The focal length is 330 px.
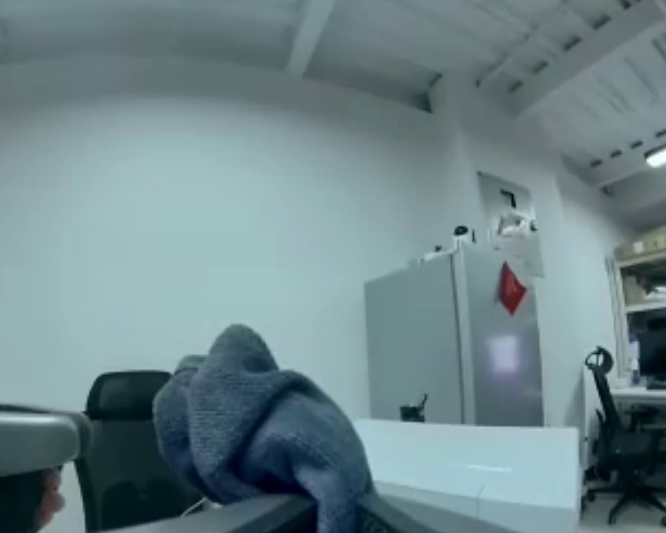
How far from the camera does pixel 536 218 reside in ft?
6.233

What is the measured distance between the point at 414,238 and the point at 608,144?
8.056 ft

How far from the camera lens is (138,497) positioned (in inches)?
34.60

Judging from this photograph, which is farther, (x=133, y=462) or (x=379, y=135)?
(x=379, y=135)

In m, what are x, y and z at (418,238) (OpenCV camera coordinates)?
(0.470, -0.163, 1.791)

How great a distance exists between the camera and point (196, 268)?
52.84 inches

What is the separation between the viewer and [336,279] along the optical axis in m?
1.550

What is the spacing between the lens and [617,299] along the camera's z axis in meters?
2.437

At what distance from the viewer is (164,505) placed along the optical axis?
901 mm

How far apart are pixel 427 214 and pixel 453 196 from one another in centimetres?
20.1

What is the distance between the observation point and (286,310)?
142.7 centimetres

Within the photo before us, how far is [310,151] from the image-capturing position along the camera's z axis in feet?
5.562

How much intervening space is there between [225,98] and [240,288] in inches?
39.22

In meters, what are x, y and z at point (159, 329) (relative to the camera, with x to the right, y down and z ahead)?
(-0.699, 0.234, 1.222)

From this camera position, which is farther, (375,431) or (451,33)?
(451,33)

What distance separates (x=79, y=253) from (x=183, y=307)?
50.5cm

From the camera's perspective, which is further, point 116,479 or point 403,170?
point 403,170
